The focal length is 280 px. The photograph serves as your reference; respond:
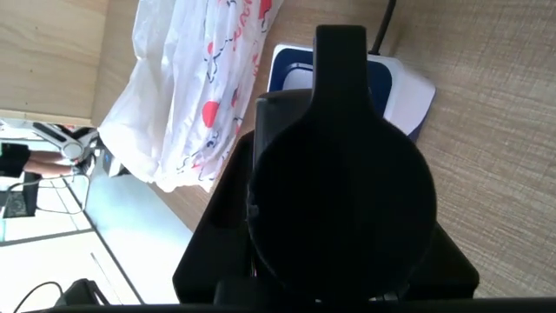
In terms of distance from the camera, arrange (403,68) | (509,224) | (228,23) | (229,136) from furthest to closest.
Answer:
(229,136), (228,23), (509,224), (403,68)

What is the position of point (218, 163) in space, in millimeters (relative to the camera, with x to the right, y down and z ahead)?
(-62, 8, 296)

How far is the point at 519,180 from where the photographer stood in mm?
162

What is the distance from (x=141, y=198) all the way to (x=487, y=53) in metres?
2.220

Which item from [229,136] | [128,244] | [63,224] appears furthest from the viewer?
[63,224]

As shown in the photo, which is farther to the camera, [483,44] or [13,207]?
[13,207]

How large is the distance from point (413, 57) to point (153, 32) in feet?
1.080

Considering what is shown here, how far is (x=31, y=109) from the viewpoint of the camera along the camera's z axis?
22.47 inches

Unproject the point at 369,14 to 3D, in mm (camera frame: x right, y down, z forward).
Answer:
(72, -110, 221)

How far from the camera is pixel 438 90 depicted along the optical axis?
0.624 feet

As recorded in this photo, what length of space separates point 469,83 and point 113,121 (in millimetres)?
372

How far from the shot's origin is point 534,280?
157 mm

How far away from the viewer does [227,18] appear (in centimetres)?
22.9

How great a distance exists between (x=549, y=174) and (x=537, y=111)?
0.116ft

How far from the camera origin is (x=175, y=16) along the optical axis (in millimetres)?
349

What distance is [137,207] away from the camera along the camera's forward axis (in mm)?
2087

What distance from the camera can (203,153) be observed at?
0.938ft

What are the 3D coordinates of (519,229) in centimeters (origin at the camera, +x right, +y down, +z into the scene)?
(13.9, 4.2, 16.1)

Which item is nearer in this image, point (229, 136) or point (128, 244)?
point (229, 136)

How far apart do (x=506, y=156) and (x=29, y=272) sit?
9.575ft

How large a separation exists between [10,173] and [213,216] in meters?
3.100

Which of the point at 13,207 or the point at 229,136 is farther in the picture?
the point at 13,207

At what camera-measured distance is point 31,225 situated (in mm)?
2452
